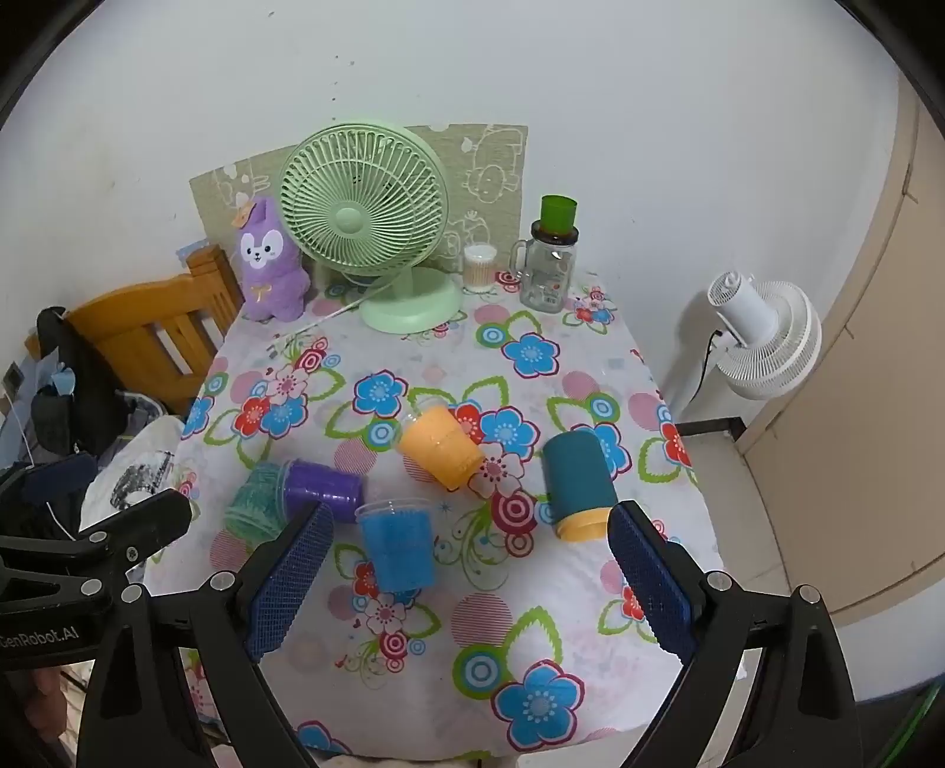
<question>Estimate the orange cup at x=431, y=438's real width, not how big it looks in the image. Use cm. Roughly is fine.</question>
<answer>6 centimeters, roughly.</answer>
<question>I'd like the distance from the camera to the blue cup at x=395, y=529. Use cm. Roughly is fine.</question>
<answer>The camera is 30 centimeters from the blue cup at x=395, y=529.</answer>
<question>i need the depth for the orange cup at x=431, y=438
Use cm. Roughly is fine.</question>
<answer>Roughly 36 centimeters from the viewpoint.</answer>
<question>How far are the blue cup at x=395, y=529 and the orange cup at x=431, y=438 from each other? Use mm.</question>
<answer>The distance is about 99 millimeters.</answer>
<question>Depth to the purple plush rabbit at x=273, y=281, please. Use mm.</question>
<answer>It's 518 millimeters away.</answer>
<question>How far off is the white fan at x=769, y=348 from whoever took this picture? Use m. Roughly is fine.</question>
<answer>The white fan at x=769, y=348 sits about 0.55 meters away.</answer>
